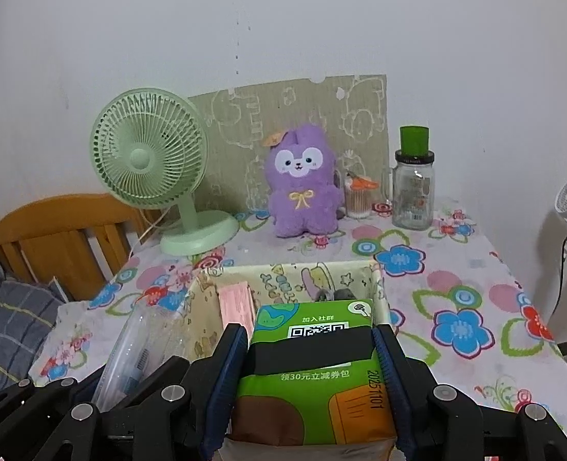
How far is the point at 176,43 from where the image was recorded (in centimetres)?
58.5

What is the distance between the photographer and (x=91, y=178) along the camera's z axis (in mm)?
752

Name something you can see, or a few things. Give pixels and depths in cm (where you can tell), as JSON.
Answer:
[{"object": "purple plush toy", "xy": [303, 187], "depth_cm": 57.4}, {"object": "green tissue pack", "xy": [310, 362], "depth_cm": 10.1}, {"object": "tabletop", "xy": [465, 259], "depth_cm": 44.9}, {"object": "green desk fan", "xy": [152, 157], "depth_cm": 46.9}, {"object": "glass jar", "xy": [413, 192]}]

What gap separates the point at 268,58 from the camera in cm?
58.7

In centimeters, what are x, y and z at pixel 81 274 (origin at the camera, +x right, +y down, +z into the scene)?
(-67.0, 13.2, 88.7)

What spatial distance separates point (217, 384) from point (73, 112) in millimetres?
887

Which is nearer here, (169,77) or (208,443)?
(208,443)

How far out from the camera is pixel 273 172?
1.993ft

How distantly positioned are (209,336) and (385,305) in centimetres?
19.3

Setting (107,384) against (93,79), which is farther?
(93,79)

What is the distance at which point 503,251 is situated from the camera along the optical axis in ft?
2.284

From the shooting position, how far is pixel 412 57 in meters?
0.542

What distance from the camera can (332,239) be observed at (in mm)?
571

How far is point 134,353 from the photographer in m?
0.117

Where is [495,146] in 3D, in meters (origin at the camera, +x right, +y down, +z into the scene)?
(0.479, -0.202, 0.588)

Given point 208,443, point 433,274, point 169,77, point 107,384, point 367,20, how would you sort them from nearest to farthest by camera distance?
point 208,443
point 107,384
point 433,274
point 367,20
point 169,77

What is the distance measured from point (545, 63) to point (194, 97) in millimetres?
816

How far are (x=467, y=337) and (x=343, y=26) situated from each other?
591 mm
